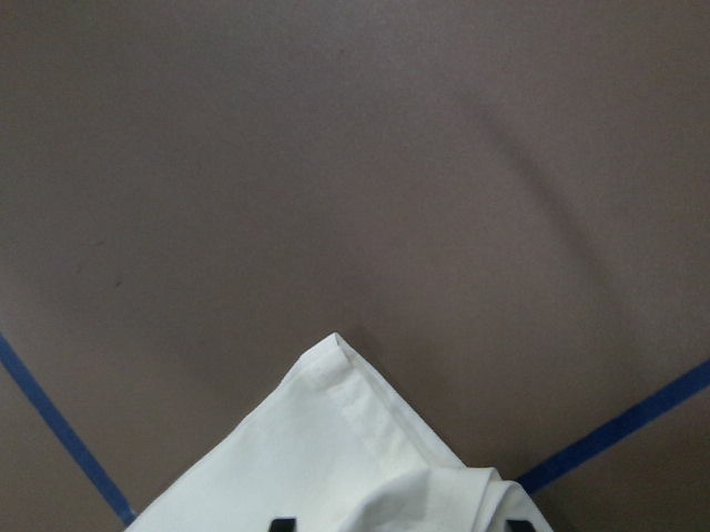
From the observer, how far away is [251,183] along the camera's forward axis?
9.24 inches

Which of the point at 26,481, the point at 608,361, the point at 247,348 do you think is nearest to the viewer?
the point at 608,361

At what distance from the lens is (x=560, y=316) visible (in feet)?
0.724

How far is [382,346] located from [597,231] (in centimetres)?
10.5

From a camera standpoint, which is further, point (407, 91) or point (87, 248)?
point (87, 248)

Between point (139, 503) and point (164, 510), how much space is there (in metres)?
0.018

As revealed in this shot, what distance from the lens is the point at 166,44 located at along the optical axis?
0.767ft

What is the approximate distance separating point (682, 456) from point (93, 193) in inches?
11.46

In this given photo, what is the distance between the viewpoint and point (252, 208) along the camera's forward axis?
0.236 m

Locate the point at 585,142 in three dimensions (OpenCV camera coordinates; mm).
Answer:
(95, -51, 213)

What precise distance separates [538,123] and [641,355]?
107 millimetres

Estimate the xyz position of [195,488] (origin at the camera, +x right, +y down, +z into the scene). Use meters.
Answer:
(-0.078, 0.109, 0.248)

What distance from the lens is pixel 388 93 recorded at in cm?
22.2

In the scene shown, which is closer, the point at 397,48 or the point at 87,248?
the point at 397,48

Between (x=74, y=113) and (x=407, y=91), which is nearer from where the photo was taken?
(x=407, y=91)

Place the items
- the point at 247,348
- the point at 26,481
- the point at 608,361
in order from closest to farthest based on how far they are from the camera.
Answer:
the point at 608,361
the point at 247,348
the point at 26,481

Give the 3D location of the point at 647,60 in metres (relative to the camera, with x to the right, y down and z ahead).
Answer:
(0.117, -0.082, 0.206)

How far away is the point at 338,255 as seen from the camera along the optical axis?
9.14 inches

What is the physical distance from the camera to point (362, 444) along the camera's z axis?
234mm

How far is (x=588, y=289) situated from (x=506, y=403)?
2.41 inches

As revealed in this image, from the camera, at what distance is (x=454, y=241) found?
0.224 meters

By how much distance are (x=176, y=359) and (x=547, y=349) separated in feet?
0.564

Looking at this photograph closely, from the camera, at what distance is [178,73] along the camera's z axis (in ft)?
0.769
